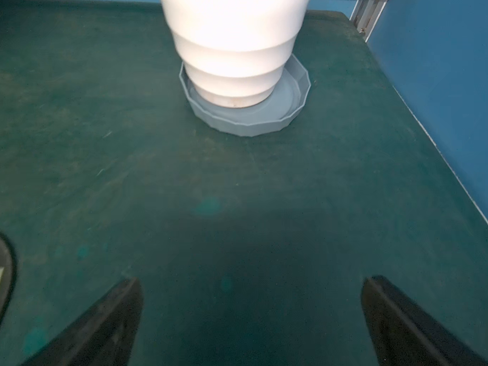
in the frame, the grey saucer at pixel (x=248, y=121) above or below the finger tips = above
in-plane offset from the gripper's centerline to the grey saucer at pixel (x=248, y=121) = 0.1cm to the right / 1.8cm up
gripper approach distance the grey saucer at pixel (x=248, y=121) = 16.7cm
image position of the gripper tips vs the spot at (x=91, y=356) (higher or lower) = higher
